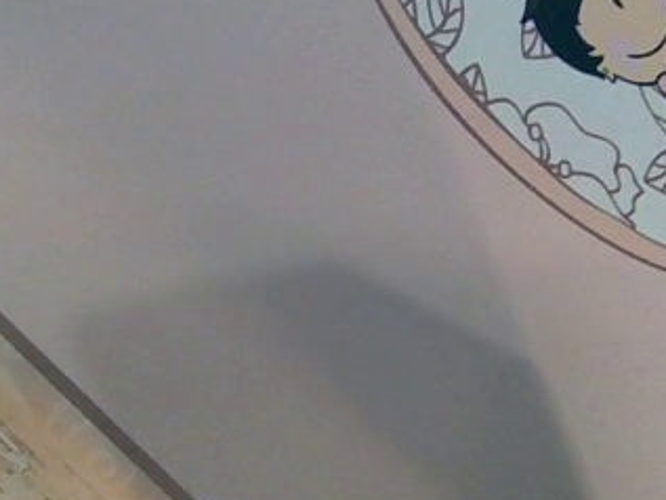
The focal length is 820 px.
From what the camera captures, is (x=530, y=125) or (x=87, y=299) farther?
(x=530, y=125)

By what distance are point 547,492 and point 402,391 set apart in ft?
0.071

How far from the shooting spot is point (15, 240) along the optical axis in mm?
76

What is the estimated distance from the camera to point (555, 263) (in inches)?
4.10

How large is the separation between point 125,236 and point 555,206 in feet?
0.183

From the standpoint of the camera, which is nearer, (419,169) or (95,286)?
(95,286)

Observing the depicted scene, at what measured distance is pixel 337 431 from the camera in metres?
0.085

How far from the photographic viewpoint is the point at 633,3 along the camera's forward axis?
0.412 feet

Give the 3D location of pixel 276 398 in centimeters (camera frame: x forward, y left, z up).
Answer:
(8.3, 0.6, -1.5)

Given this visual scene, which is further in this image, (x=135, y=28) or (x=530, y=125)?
(x=530, y=125)

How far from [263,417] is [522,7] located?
68mm

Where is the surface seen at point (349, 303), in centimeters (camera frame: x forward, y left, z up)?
(9.0, -0.2, -0.6)

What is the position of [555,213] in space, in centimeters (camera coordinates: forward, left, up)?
(10.7, -2.8, 0.5)

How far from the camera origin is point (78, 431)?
0.073 meters

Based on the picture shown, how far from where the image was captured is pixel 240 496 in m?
0.078

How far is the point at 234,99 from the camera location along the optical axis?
0.091m

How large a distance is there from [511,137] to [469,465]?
1.67 inches

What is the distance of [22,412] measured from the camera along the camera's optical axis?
0.239 ft

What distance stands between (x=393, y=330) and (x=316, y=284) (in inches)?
0.41

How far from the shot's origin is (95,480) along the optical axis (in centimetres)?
7.4
